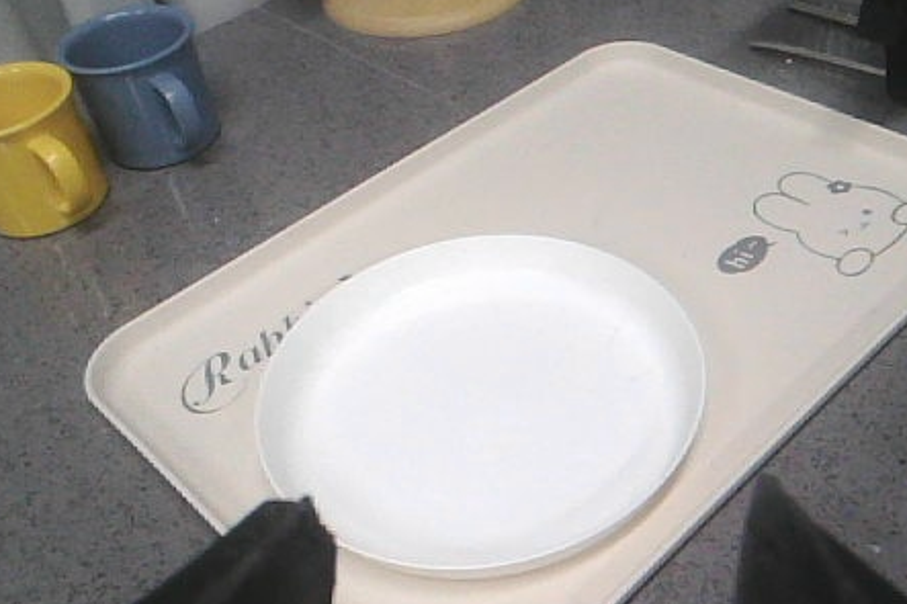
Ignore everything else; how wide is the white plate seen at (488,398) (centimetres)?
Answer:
18.3 cm
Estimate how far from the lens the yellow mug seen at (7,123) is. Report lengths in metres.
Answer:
0.544 m
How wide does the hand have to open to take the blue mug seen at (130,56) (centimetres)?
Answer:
6.3 cm
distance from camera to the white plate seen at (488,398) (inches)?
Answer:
16.8 in
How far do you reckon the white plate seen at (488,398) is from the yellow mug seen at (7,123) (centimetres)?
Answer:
32.2 cm
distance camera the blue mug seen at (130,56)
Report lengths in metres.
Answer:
0.580 m
